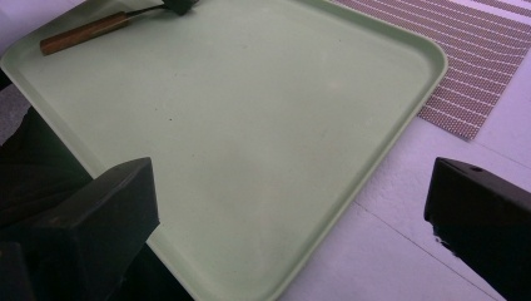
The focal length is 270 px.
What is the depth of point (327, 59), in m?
0.25
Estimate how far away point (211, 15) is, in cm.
30.3
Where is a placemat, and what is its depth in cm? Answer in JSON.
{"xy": [484, 40], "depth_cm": 24.3}
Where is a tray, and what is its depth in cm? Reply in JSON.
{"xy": [266, 93], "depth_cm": 23.7}
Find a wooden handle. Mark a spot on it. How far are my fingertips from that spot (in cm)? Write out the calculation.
Where the fingertips would meet: at (286, 166), depth ~ 11.2 cm
Wooden handle: at (113, 21), depth ~ 30.5 cm
Ahead = object depth - fingertip depth = 30.5 - 11.2 = 19.3 cm
Right of the fingertips ~ -18.0 cm
Down from the fingertips ~ -15.1 cm
Total distance = sqrt(ahead**2 + right**2 + down**2) = sqrt(19.3**2 + (-18.0)**2 + (-15.1)**2) = 30.4 cm
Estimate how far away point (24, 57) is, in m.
0.30
